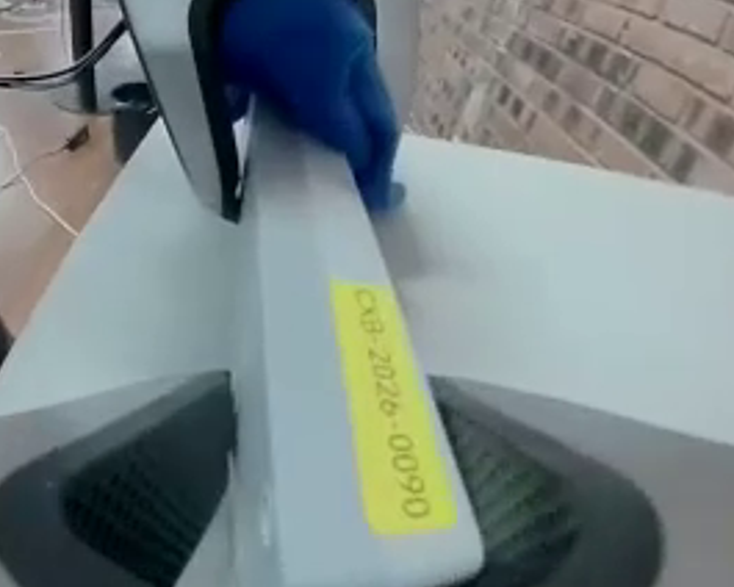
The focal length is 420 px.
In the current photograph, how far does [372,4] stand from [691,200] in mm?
367

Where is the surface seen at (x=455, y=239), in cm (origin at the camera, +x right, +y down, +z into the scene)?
(4.5, -2.6, 21.3)

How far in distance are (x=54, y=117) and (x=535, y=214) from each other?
1.88m

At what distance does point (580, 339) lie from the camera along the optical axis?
18.6cm

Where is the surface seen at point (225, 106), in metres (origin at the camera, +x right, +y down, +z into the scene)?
(-0.050, -0.064, 0.131)

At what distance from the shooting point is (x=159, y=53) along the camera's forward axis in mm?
111

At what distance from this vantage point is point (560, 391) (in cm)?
16.4

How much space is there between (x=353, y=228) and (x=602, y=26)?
76.3 cm

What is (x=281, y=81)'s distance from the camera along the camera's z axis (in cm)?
12.7

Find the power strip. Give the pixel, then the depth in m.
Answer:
[317,292], 0.101 m

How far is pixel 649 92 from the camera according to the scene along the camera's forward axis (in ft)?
1.70

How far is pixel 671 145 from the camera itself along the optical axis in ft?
1.63

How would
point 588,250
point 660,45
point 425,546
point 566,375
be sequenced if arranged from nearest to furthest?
point 425,546
point 566,375
point 588,250
point 660,45

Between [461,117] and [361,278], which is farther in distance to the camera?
[461,117]

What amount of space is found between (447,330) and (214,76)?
0.13m

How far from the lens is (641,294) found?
0.723 feet

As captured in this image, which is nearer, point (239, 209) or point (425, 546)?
point (425, 546)

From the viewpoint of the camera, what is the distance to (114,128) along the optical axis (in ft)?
3.90
